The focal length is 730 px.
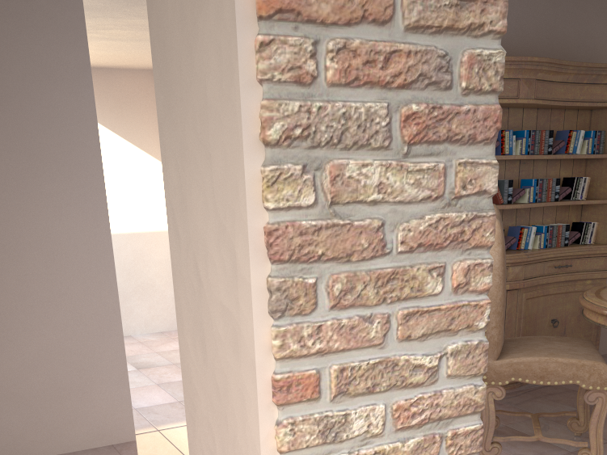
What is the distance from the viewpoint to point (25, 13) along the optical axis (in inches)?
147

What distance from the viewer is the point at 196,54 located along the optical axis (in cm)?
123

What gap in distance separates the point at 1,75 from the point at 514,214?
3137 mm

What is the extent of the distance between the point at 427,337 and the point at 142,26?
4.17 m

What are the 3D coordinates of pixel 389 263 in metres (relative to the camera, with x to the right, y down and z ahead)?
(0.14, 0.06, 1.21)

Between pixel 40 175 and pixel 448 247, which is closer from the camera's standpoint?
pixel 448 247

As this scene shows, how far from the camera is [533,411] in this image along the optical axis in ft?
14.1

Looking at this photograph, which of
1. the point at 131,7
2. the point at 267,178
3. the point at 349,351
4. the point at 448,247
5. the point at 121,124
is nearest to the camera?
the point at 267,178

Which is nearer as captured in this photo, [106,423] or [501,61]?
[501,61]

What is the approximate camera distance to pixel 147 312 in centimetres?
700

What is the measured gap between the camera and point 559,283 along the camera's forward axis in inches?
198

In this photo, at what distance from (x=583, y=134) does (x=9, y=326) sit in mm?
3701

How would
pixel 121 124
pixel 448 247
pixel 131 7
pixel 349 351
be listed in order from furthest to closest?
pixel 121 124
pixel 131 7
pixel 448 247
pixel 349 351

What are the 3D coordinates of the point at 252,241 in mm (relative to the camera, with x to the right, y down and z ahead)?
(-74, 21, 1106)

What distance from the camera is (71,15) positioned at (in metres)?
3.83

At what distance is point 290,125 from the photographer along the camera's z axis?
1112 mm

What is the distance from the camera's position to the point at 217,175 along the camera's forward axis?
1.19 m

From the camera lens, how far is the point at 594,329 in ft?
16.9

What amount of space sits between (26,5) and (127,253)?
340 cm

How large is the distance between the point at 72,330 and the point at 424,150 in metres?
3.01

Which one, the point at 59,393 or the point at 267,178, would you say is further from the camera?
the point at 59,393

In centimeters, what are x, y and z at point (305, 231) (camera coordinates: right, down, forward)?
(0, 1, 113)

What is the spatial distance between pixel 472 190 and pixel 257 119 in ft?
1.27
